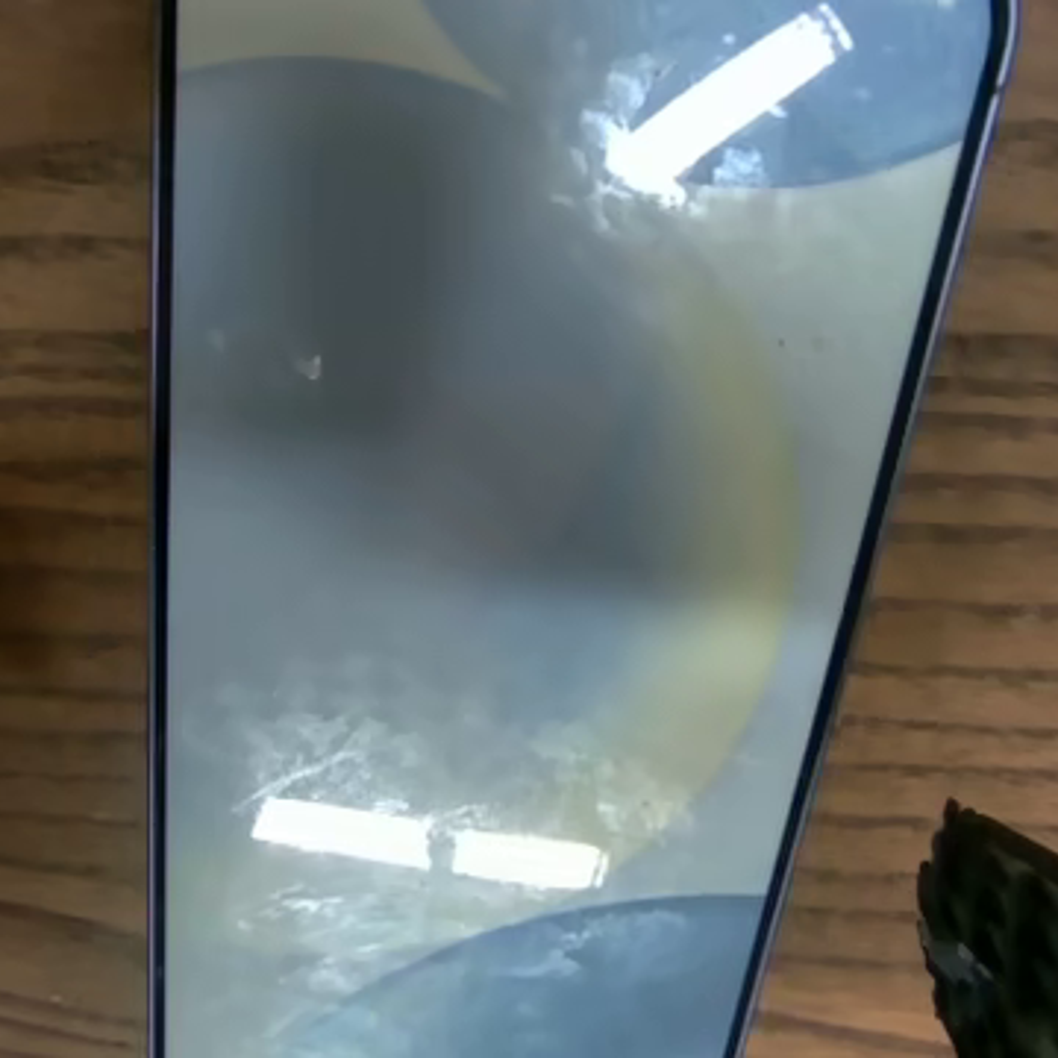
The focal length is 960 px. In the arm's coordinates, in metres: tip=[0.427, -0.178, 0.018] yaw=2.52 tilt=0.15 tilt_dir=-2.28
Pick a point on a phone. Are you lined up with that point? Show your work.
Phone: at (565, 230)
Where the gripper would land: (409, 774)
Gap right in the image ≈ 0.016 m
Gap up in the image ≈ 0.060 m
Image right, in the arm's axes = (cos(yaw), sin(yaw)) = (cos(2.52), sin(2.52)) = (-0.813, 0.582)
Image up, in the arm's axes = (-sin(yaw), cos(yaw)) = (-0.582, -0.813)
Move = gap right * image right + gap up * image up = 0.016 * (-0.813, 0.582) + 0.060 * (-0.582, -0.813) = (-0.048, -0.039) m
New position = tip + move = (0.427, -0.178) + (-0.048, -0.039) = (0.379, -0.217) m
Length of the move = sqrt((-0.048)^2 + (-0.039)^2) = 0.062 m
Lined up (within 0.02 m)? 0.062 >= 0.02, so no
